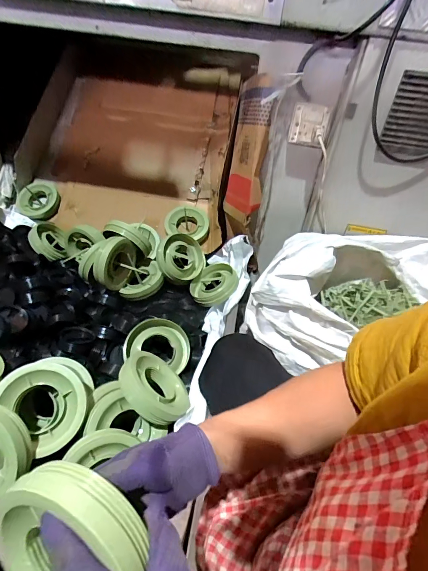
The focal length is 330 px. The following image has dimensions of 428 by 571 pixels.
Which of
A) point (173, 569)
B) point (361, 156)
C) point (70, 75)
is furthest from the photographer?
point (70, 75)

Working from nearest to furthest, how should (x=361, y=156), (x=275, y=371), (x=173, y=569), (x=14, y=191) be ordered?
(x=173, y=569) < (x=275, y=371) < (x=361, y=156) < (x=14, y=191)

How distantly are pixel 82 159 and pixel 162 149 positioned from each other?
272 mm

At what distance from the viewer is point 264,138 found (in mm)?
783

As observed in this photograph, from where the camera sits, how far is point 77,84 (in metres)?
1.264

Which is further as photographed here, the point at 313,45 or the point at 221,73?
the point at 221,73

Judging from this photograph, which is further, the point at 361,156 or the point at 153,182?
the point at 153,182

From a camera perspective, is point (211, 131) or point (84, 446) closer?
point (84, 446)

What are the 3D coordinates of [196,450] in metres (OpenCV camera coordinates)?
(-0.016, 0.153, 0.304)

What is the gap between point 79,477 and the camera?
0.244 m

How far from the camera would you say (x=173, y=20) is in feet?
2.048

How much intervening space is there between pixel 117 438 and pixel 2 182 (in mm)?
896

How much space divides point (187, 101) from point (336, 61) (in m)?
0.548

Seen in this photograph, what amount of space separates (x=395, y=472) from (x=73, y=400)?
1.468 feet

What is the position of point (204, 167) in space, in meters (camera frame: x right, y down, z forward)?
(-0.029, -0.383, 1.069)

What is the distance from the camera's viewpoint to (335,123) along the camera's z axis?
2.425 feet

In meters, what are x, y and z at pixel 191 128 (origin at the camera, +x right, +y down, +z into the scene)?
(-0.078, -0.540, 1.131)

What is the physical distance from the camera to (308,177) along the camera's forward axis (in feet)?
2.802

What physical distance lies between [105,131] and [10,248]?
54.9 cm

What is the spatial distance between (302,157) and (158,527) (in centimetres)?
79.1

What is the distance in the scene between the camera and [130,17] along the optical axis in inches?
25.17

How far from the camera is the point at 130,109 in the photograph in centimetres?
114.1

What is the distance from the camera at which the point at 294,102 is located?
2.417 ft
